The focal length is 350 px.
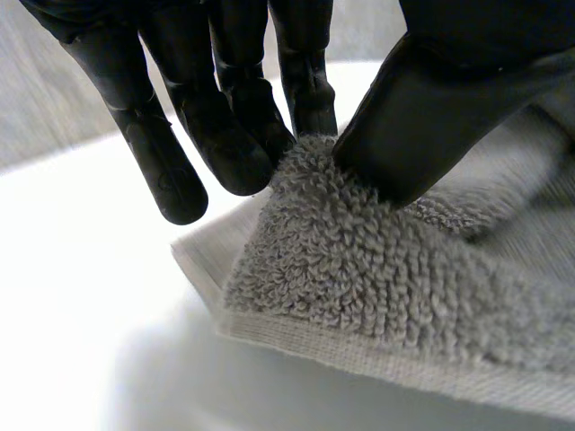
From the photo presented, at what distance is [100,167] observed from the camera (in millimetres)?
465

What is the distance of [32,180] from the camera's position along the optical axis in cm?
46.6

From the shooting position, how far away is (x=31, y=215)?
0.362 meters

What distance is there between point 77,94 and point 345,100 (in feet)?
1.398

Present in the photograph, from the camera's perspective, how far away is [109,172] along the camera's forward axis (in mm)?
439

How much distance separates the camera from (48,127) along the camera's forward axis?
544 millimetres

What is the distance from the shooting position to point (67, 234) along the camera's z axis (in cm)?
31.2

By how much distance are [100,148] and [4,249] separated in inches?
11.09

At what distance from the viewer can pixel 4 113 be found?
503 mm

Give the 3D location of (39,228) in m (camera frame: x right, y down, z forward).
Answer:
(-0.237, 0.010, 0.333)

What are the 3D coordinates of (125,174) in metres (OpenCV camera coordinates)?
(-0.195, -0.053, 0.420)

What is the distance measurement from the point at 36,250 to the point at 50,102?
351 millimetres

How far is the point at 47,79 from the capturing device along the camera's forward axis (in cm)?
52.6

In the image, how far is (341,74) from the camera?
2.425 ft

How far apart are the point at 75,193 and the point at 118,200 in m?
0.078

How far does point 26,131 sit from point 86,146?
0.081 metres

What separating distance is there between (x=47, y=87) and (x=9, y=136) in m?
0.092

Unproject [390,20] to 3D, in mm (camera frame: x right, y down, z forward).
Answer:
(311, -607, 1068)
